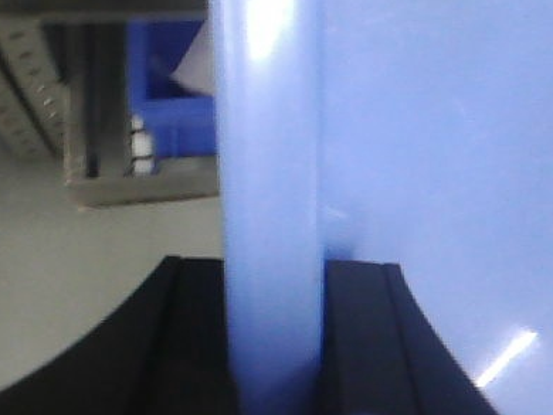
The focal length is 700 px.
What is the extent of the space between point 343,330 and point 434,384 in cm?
1.4

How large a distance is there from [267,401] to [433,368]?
0.076 feet

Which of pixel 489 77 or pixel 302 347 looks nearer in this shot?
pixel 302 347

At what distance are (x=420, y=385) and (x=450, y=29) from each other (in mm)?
98

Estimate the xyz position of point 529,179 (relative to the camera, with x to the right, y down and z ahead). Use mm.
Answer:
(63, -7, 177)

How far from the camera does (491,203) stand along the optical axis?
175 millimetres

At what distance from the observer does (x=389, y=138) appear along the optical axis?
164 millimetres

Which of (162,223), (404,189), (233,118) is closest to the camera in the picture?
(233,118)

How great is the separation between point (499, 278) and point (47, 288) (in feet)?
2.990

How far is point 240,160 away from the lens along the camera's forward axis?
0.096m

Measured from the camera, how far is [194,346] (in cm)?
9.4

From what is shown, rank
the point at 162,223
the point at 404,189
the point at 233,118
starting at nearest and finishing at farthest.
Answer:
the point at 233,118, the point at 404,189, the point at 162,223

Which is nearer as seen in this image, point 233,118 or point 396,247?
point 233,118

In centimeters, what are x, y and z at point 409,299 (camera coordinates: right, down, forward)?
(1.9, 1.3, 10.5)

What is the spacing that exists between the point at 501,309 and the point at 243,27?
0.125m

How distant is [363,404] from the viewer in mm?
81

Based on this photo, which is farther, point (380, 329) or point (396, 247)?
point (396, 247)

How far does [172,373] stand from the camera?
0.089 m

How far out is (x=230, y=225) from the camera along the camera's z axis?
9.8cm

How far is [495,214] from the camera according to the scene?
17.7 centimetres

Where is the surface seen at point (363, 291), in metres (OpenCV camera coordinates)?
(0.013, 0.012, 0.105)

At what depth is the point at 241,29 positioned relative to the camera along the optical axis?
0.091 metres

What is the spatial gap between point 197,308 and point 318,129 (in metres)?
0.031
